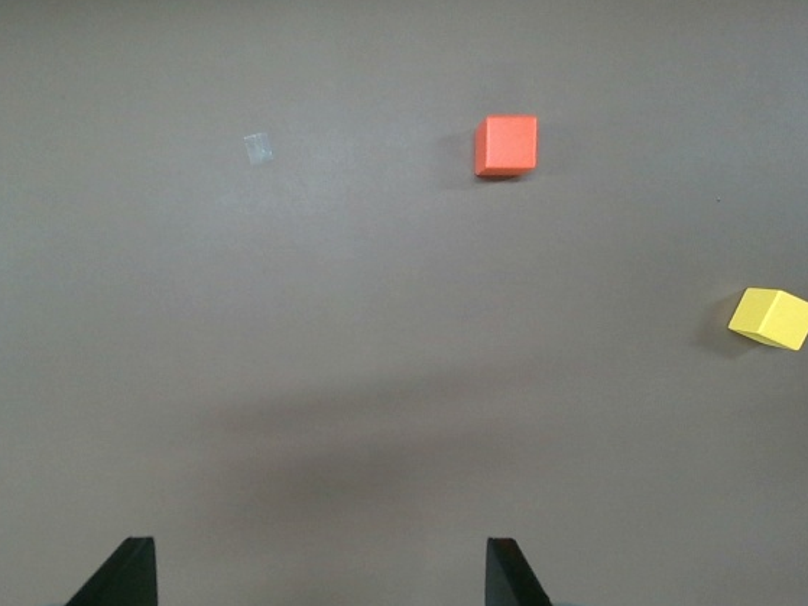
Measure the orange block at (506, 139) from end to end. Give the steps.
Actual size ≈ 5.6 cm
Endpoints: (506, 114), (506, 175)
Size in pixels = 175 − 114 = 61 px
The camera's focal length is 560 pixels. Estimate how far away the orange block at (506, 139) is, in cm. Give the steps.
Depth = focal length × actual size ÷ size in pixels = 560 × 5.6 ÷ 61 = 51.4 cm
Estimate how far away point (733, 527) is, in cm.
65.2
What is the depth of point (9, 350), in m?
0.601
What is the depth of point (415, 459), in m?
0.631
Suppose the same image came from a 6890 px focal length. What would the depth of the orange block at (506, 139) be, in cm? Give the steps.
Depth = focal length × actual size ÷ size in pixels = 6890 × 5.6 ÷ 61 = 632.5 cm
